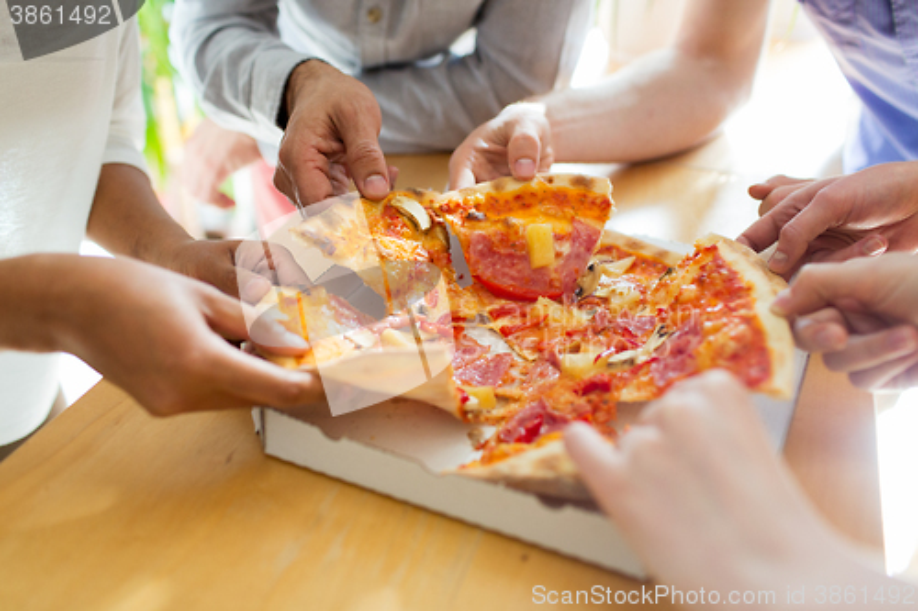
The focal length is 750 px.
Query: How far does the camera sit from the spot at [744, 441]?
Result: 0.268 meters.
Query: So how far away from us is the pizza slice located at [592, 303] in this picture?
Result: 0.470 meters.
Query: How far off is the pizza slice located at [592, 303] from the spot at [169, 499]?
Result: 0.265 meters.
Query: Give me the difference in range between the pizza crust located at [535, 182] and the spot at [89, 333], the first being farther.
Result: 0.207 meters.
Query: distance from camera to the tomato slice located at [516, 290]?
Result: 0.485 meters.
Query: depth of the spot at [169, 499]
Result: 0.357 meters.
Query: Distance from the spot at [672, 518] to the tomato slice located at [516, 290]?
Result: 0.237 meters.
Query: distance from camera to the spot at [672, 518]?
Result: 0.268 meters.
